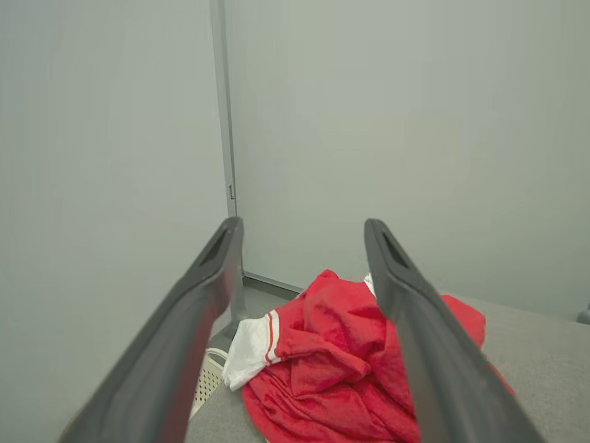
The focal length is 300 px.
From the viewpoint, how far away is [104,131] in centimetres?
44.2

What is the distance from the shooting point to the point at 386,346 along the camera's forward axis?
0.257 m

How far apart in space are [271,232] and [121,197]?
53.6cm

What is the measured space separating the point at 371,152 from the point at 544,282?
0.485 m

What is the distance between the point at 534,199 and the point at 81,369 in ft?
3.008

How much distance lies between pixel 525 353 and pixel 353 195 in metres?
0.517

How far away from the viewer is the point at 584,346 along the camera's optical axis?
1.202 ft

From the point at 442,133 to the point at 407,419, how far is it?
59.4cm

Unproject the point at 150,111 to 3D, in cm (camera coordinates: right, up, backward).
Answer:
(-24.9, 19.1, -50.3)

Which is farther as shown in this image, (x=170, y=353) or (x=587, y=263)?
(x=587, y=263)

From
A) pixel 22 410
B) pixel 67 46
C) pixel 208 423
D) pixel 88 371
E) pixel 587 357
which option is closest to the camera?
pixel 208 423

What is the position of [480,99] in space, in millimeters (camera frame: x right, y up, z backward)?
(385, 252, -609)

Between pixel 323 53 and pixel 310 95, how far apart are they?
0.100 m

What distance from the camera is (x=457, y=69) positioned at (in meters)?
0.611

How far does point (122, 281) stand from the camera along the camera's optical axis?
523 mm

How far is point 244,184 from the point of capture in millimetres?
961

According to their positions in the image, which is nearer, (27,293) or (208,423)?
(208,423)

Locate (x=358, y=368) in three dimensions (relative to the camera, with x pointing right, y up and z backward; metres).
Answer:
(0.055, -0.126, -0.260)

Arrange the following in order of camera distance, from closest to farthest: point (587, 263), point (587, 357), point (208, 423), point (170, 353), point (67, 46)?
1. point (170, 353)
2. point (208, 423)
3. point (587, 357)
4. point (67, 46)
5. point (587, 263)

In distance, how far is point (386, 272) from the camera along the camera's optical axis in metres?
0.083

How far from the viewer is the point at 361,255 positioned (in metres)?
0.852

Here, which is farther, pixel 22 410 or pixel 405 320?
pixel 22 410

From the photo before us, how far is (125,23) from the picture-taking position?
432 mm
